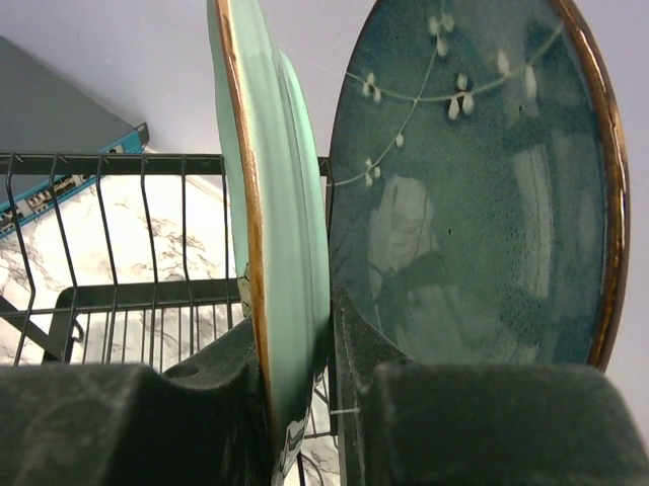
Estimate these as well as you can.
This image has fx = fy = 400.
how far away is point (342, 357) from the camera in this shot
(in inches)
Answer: 3
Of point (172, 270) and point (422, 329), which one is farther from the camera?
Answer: point (172, 270)
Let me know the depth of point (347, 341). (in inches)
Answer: 4
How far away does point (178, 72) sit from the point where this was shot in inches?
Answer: 18
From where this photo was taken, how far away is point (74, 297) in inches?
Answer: 14
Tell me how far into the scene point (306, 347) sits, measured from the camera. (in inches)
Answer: 4
